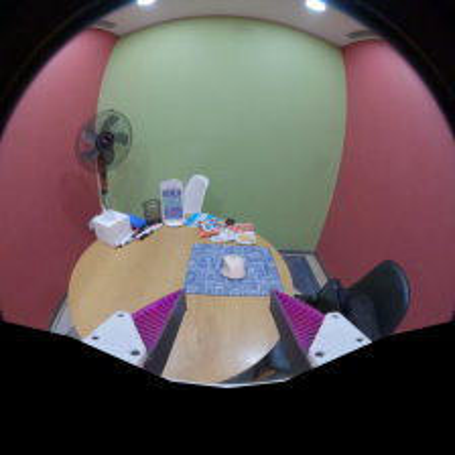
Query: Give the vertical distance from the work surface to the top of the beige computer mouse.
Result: Its top is 4.8 centimetres up.
